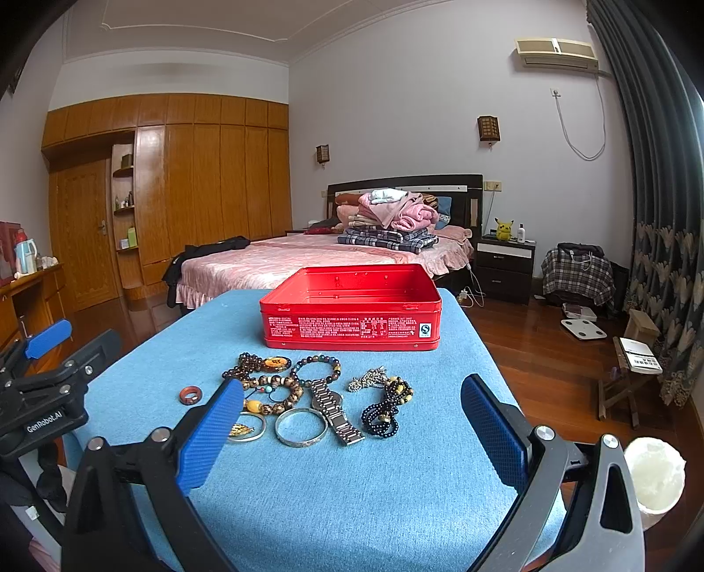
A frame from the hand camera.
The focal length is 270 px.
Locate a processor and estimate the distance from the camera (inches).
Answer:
I can't spot any processor.
More than 200 inches between the camera and pixel <178, 115>? (Y/N)
Answer:
N
Do you have the red tin in sight? (Y/N)
Answer:
Y
How far is pixel <533, 322> from me, looking through this camera? Round it.
Answer:
around 61 inches
